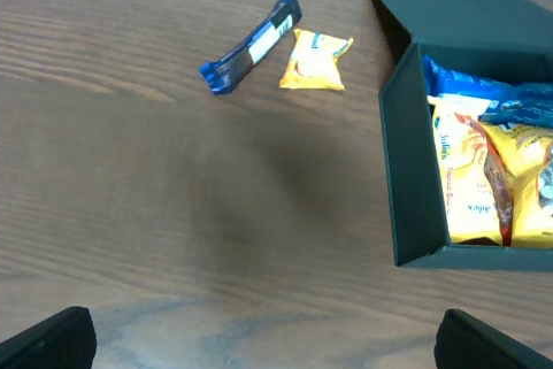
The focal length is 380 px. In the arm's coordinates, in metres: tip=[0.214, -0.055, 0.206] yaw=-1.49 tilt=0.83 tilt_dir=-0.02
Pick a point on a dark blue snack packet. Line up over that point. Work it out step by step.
Dark blue snack packet: pixel (222, 71)
Going straight down, the gripper lands at: (231, 336)
Gap right in the picture ≈ -0.018 m
Gap up in the picture ≈ 0.235 m
Picture right, in the arm's axes = (cos(yaw), sin(yaw)) = (cos(-1.49), sin(-1.49)) = (0.081, -0.997)
Picture up, in the arm's axes = (-sin(yaw), cos(yaw)) = (0.997, 0.081)
Move = gap right * picture right + gap up * picture up = -0.018 * (0.081, -0.997) + 0.235 * (0.997, 0.081) = (0.233, 0.037) m
Goal = tip + move = (0.214, -0.055) + (0.233, 0.037) = (0.447, -0.018) m
Length of the move = sqrt(0.233^2 + 0.037^2) = 0.236 m
Lined up already (within 0.02 m)? 0.236 >= 0.02, so no
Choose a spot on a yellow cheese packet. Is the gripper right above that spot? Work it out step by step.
Yellow cheese packet: pixel (312, 71)
Going straight down, the gripper lands at: (231, 336)
Gap right in the picture ≈ 0.069 m
Gap up in the picture ≈ 0.243 m
Picture right, in the arm's axes = (cos(yaw), sin(yaw)) = (cos(-1.49), sin(-1.49)) = (0.081, -0.997)
Picture up, in the arm's axes = (-sin(yaw), cos(yaw)) = (0.997, 0.081)
Move = gap right * picture right + gap up * picture up = 0.069 * (0.081, -0.997) + 0.243 * (0.997, 0.081) = (0.248, -0.049) m
Goal = tip + move = (0.214, -0.055) + (0.248, -0.049) = (0.462, -0.104) m
Length of the move = sqrt(0.248^2 + (-0.049)^2) = 0.253 m
Lined up (within 0.02 m)? 0.253 >= 0.02, so no
